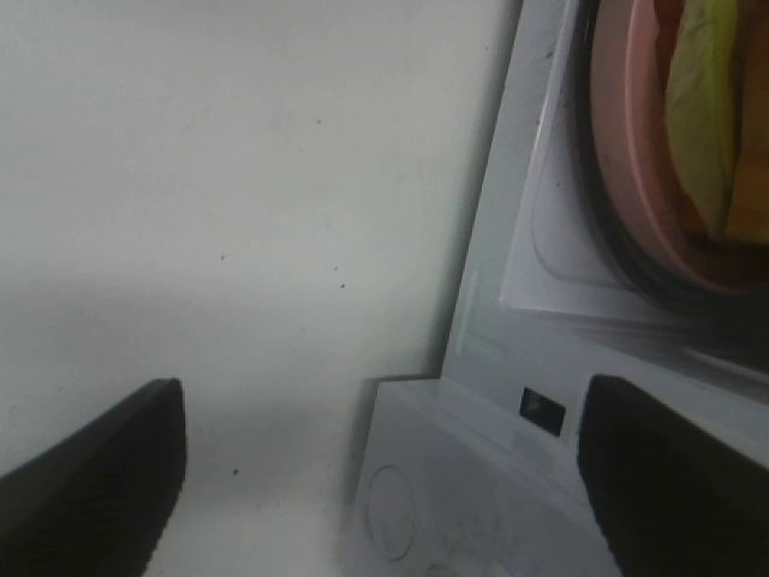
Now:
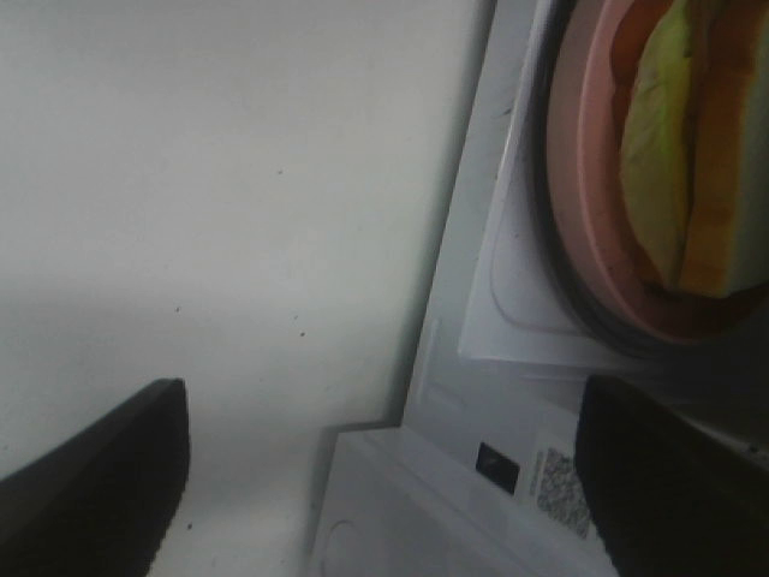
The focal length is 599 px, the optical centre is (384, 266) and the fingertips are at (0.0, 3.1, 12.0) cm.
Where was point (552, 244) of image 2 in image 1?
[594, 193]
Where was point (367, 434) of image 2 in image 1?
[407, 384]
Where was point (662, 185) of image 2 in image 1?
[708, 130]
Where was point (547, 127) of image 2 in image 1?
[590, 70]
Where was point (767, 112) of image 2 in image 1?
out of view
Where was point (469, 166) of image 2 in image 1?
[508, 114]
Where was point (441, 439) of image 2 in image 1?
[484, 386]
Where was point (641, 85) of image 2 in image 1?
[687, 24]
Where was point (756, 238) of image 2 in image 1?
out of view
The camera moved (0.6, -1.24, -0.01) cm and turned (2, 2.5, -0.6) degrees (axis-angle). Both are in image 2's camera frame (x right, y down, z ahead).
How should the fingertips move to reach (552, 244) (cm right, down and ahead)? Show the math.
In image 1: (594, 193)
Lens distortion: small
With the camera's turn undone = (594, 193) rotated by (-2, -2.5, 0.6) degrees = (565, 217)
Parallax in y = 217 - 244 = -27 px
Pixels from centre = 217 - 266 = -49 px
Depth = (focal length * move down - pixels from centre * move ahead) / parallax = (599 * (-1.24) - (-49) * (-0.01)) / (-27) = (-742.76 - 0.49) / (-27) = -743.25 / (-27) = 27.5 cm
Right of the camera = (x - centre x) * depth / focal length = (552 - 384) * 27.5 / 599 = 7.7 cm
Down from the camera = (y - centre y) * depth / focal length = (244 - 266) * 27.5 / 599 = -1.0 cm
Offset = (right, down, depth) - fingertips = (7.7, -1.0, 27.5) - (0.0, 3.1, 12.0) = (7.7, -4.1, 15.5) cm
Would the fingertips close on that exact spot? no
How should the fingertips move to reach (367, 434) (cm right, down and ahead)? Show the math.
In image 1: (407, 384)
Lens distortion: small
With the camera's turn undone = (407, 384) rotated by (-2, -2.5, 0.6) degrees = (380, 406)
Parallax in y = 406 - 434 = -28 px
Pixels from centre = 406 - 266 = 140 px
Depth = (focal length * move down - pixels from centre * move ahead) / parallax = (599 * (-1.24) - 140 * (-0.01)) / (-28) = (-742.76 - (-1.4)) / (-28) = -741.36 / (-28) = 26.5 cm
Right of the camera = (x - centre x) * depth / focal length = (367 - 384) * 26.5 / 599 = -0.8 cm
Down from the camera = (y - centre y) * depth / focal length = (434 - 266) * 26.5 / 599 = 7.4 cm
Offset = (right, down, depth) - fingertips = (-0.8, 7.4, 26.5) - (0.0, 3.1, 12.0) = (-0.8, 4.3, 14.5) cm
Would the fingertips close on that exact spot? no
